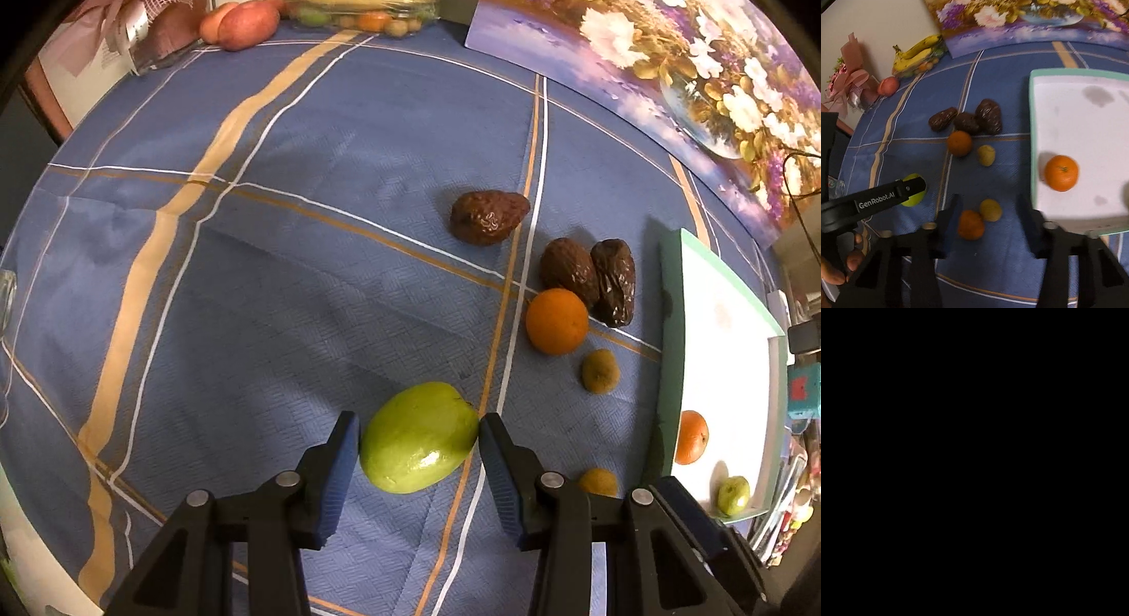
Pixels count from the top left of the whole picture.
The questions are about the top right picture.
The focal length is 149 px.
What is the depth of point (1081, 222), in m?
0.131
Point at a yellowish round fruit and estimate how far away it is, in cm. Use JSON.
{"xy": [990, 209], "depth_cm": 15.4}
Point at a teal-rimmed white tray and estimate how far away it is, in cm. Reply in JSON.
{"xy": [1109, 128], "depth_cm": 15.2}
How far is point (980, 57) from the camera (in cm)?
31.7
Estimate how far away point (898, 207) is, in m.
0.218
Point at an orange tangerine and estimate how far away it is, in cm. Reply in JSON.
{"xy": [1061, 173], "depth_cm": 13.0}
